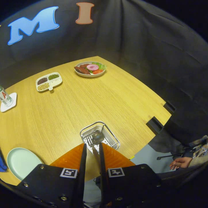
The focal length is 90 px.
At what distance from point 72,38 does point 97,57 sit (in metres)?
0.351

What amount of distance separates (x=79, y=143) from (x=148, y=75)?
73.7cm

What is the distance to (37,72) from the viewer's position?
0.544 metres

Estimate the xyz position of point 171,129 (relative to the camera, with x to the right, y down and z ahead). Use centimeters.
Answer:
(83.7, 33.9, 85.5)

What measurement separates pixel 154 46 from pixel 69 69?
673 mm

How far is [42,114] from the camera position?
13.26 inches

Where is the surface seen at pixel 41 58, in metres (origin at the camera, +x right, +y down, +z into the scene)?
(-0.434, -0.383, 0.475)

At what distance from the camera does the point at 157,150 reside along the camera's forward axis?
85.0 cm

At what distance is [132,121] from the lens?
0.349m

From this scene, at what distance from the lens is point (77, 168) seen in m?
0.067

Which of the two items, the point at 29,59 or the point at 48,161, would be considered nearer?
the point at 48,161

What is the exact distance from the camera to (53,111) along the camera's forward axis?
0.355m

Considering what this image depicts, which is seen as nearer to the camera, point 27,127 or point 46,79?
point 27,127

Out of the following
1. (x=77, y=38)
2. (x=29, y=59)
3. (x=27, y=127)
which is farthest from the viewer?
(x=77, y=38)

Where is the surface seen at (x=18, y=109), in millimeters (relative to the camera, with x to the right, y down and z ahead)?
(-437, 28, 321)

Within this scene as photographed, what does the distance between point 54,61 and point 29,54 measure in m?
0.230

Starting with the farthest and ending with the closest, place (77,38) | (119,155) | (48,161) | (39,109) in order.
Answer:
(77,38) → (39,109) → (48,161) → (119,155)

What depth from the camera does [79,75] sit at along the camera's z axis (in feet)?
1.805

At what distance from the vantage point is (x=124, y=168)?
0.064 m

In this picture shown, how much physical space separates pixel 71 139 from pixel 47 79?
452 mm

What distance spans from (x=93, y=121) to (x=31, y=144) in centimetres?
27.4

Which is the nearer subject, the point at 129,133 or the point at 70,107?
the point at 129,133

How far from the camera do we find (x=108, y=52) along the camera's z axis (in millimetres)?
765
